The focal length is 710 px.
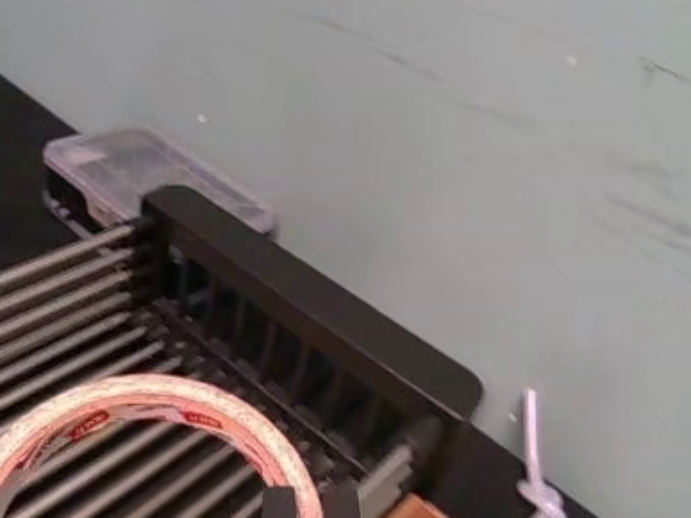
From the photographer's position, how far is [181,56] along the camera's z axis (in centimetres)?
50.2

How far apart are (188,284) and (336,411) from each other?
116 millimetres

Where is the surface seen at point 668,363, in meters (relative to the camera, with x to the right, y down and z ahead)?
(0.150, 0.049, 0.339)

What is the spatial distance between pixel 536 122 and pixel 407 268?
11.9 cm

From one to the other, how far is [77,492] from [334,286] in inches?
6.18

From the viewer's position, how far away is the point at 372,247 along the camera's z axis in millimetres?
438

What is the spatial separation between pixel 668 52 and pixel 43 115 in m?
0.534

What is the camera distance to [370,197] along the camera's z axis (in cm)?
42.6

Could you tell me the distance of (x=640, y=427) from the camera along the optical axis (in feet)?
1.176

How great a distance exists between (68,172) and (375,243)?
21.8 cm

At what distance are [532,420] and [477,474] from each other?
0.042 meters

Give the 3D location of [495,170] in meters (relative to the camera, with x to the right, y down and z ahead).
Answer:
(0.075, -0.044, 0.366)

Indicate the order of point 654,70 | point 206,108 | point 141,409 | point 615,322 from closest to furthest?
point 141,409 < point 654,70 < point 615,322 < point 206,108

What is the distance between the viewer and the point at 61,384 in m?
0.365

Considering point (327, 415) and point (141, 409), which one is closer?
point (141, 409)

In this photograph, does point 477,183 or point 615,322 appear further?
point 477,183

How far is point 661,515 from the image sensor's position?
0.366 meters

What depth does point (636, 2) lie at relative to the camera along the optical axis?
0.301 meters

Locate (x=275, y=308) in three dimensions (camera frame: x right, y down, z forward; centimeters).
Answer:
(-3.5, 2.4, 34.6)

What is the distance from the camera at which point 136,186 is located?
1.541 ft

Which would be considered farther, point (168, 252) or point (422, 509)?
point (168, 252)

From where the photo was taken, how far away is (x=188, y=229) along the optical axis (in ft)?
1.225

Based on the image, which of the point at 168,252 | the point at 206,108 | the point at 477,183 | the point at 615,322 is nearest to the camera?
the point at 615,322
